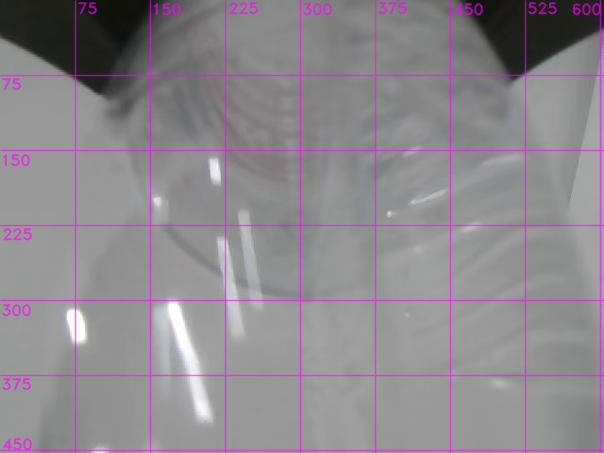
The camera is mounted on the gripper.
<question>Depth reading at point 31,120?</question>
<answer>326 mm</answer>
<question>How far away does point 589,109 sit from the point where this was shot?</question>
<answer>431 mm</answer>
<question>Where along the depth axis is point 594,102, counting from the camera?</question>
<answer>427 mm</answer>
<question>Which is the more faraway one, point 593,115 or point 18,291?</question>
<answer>point 593,115</answer>
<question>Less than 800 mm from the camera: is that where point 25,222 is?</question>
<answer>yes</answer>
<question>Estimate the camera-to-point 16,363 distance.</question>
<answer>376 mm</answer>
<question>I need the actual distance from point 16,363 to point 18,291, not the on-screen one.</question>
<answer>65 mm</answer>
